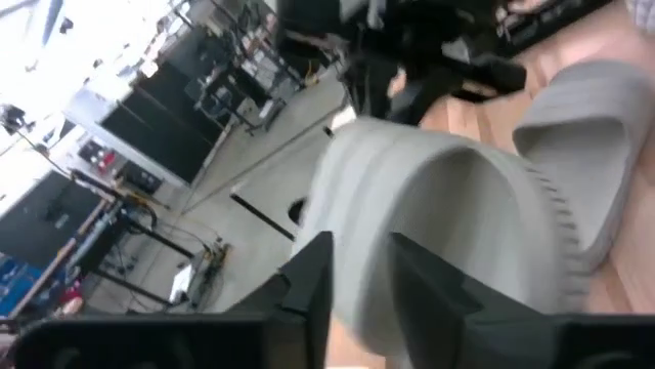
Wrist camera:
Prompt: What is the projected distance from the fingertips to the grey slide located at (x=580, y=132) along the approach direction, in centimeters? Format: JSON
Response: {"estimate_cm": 22.0}

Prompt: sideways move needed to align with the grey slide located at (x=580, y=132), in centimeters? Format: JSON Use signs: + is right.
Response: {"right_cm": 23.0}

